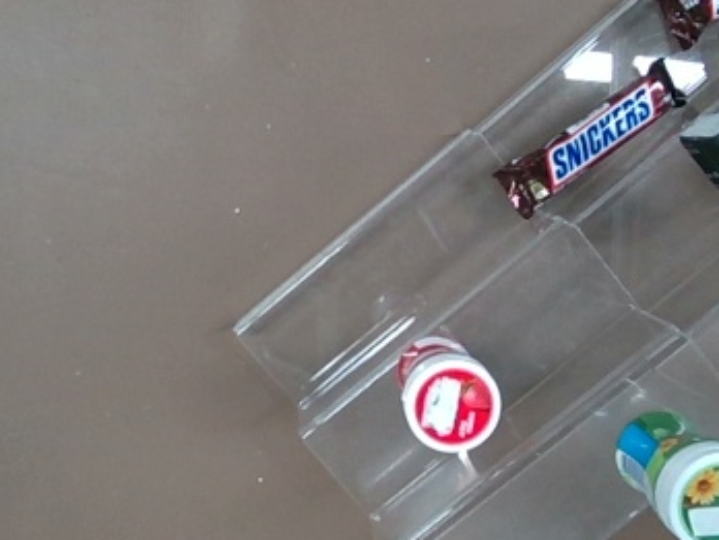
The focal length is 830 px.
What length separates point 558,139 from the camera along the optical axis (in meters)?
0.524

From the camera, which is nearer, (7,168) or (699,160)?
(699,160)

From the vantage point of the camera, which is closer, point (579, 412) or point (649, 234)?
point (579, 412)

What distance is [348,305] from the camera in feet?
1.997

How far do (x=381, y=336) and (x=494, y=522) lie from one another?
154 mm

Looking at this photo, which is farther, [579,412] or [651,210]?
[651,210]

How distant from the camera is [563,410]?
1.969 ft

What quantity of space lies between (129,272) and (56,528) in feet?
0.692

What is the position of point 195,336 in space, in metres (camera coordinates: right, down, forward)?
(-0.124, 0.050, 0.611)

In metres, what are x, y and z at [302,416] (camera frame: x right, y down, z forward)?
(-0.043, 0.110, 0.611)

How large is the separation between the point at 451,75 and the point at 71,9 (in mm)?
278

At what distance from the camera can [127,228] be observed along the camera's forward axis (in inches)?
23.71

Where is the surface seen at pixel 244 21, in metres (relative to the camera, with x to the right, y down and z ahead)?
(-0.082, -0.178, 0.588)

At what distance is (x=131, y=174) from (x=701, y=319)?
1.352ft

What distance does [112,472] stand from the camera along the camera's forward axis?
0.622 metres

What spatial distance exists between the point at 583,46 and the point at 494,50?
6.1 centimetres

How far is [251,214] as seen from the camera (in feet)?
1.979

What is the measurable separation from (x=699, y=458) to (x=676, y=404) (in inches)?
4.92

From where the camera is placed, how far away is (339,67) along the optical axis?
1.945 ft

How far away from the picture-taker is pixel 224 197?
1.974 feet

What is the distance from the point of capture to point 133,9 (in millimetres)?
587
